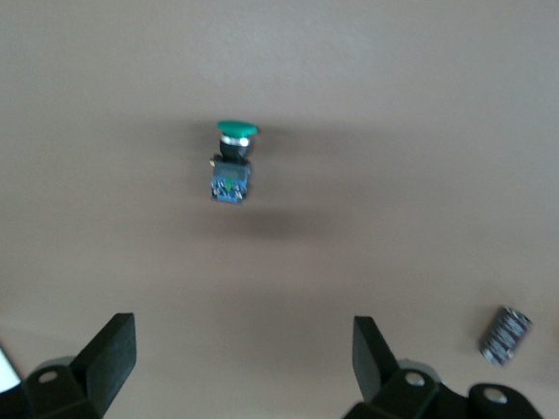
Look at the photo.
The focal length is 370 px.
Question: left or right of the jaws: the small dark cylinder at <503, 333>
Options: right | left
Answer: right

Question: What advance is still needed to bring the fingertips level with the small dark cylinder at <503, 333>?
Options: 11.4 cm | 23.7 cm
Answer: 23.7 cm

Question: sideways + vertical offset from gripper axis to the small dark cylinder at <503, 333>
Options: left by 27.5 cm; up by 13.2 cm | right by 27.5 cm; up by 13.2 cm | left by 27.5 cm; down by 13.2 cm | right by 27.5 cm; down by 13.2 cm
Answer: right by 27.5 cm; down by 13.2 cm

